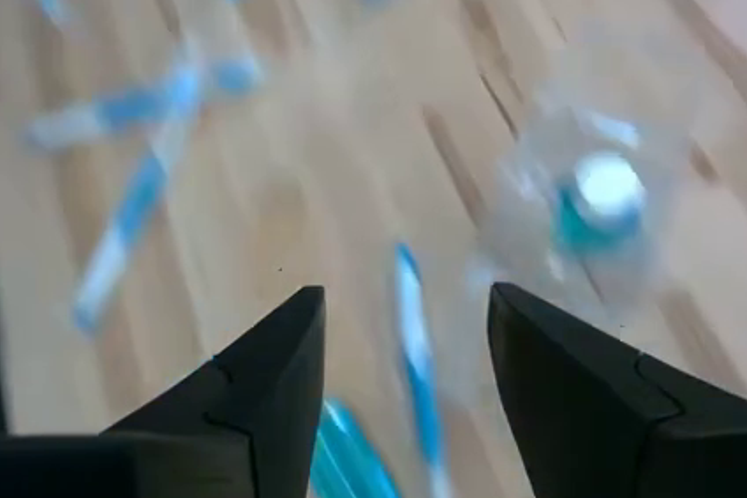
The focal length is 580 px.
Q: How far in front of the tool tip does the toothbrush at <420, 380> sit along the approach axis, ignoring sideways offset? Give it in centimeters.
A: Approximately 17cm.
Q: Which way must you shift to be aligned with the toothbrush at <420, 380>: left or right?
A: My answer: right.
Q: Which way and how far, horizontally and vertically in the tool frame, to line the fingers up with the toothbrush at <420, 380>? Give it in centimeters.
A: Shift 2cm right and 14cm down.
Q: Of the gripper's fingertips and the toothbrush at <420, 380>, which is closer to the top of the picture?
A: The gripper's fingertips are nearer the top of the picture than the toothbrush at <420, 380>.
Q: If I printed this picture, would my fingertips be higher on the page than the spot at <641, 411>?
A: Yes.
